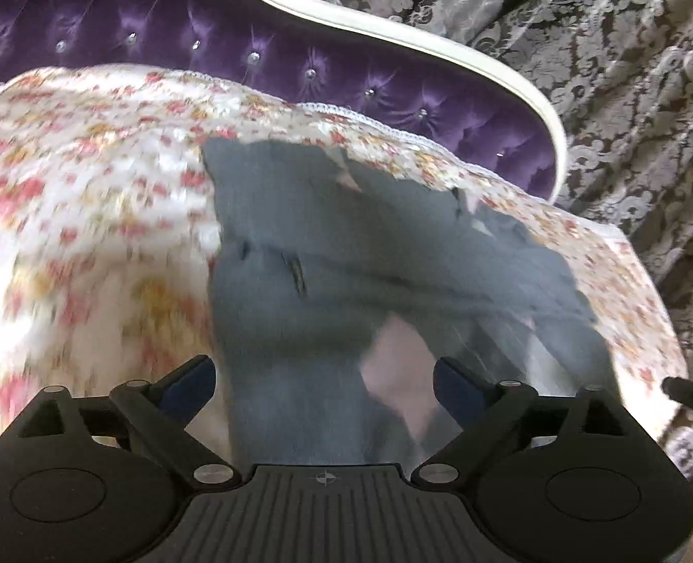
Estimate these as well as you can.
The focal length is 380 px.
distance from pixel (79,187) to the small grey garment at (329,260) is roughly 7.5 in
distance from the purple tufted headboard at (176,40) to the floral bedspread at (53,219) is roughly 15.0 in
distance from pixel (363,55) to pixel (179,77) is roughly 11.0 in
